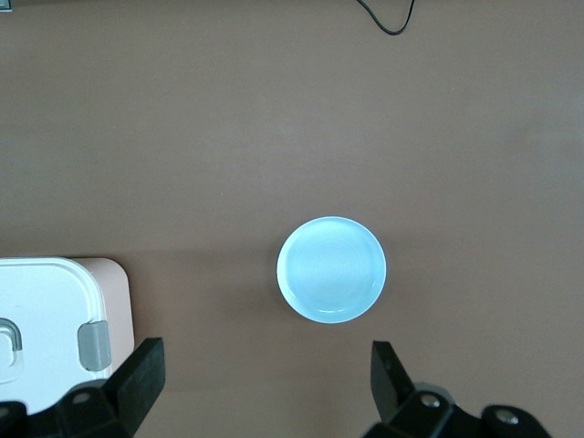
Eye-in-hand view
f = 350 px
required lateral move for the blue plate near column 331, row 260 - Right
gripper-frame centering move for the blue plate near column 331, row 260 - Right by 0.079 metres, down by 0.060 metres
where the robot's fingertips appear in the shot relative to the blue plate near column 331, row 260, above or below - Below
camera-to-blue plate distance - 0.607 metres
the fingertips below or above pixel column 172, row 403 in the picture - Above
